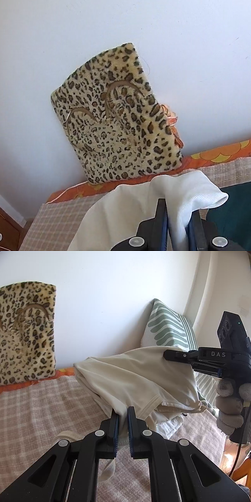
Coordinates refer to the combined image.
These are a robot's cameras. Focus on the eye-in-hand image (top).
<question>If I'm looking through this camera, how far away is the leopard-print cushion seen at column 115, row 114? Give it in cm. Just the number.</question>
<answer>54.1</answer>
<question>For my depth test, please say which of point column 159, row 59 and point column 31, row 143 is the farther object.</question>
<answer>point column 31, row 143</answer>
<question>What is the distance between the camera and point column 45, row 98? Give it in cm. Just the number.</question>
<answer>67.6</answer>
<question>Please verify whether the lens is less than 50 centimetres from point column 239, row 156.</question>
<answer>Yes</answer>
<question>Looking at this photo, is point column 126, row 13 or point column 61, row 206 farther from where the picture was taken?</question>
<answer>point column 61, row 206</answer>
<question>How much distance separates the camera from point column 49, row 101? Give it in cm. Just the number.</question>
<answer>67.6</answer>
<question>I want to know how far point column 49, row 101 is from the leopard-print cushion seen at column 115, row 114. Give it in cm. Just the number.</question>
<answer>29.4</answer>
